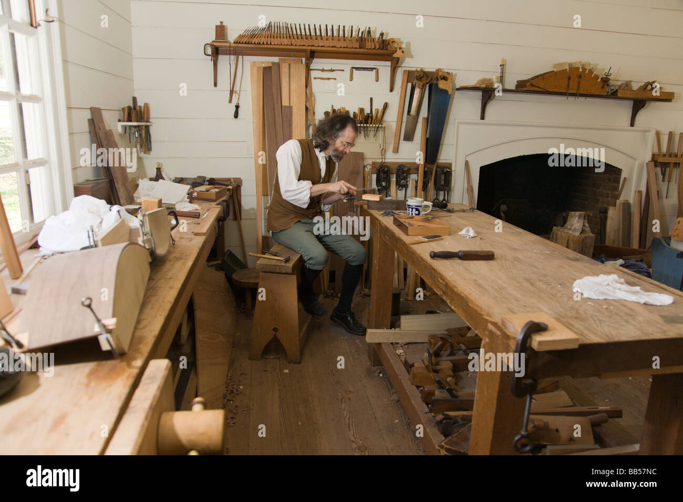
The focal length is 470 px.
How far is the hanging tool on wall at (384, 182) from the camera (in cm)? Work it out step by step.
Edges: (385, 164), (385, 197)
Real size ≈ 31.8 cm
Size in pixels = 197 - 164 = 33 px
Distance = focal length * real size / size in pixels = 470 * 31.8 / 33 = 452.9 cm
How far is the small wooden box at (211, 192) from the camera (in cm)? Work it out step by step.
Edges: (192, 192), (227, 194)
Real size ≈ 26.8 cm
Size in pixels = sqrt((227 - 192)^2 + (194 - 192)^2) = 35 px
Distance = focal length * real size / size in pixels = 470 * 26.8 / 35 = 359.9 cm
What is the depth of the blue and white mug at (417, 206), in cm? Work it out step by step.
Edges: (406, 206), (432, 206)
Real size ≈ 15.9 cm
Size in pixels = 432 - 406 = 26 px
Distance = focal length * real size / size in pixels = 470 * 15.9 / 26 = 287.4 cm
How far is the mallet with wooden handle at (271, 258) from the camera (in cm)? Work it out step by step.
Edges: (248, 255), (289, 260)
Real size ≈ 27.5 cm
Size in pixels = sqrt((289 - 248)^2 + (260 - 255)^2) = 41 px
Distance = focal length * real size / size in pixels = 470 * 27.5 / 41 = 315.2 cm
